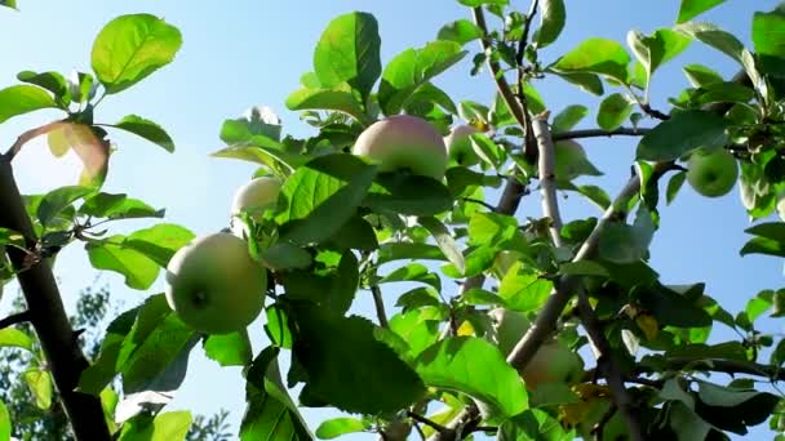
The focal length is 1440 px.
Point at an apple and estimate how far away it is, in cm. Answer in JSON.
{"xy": [216, 284], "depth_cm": 91.2}
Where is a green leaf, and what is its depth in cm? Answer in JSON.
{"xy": [351, 364], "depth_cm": 92.3}
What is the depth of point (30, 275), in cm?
109.7
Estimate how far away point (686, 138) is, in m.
1.18
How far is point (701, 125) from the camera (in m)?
1.19
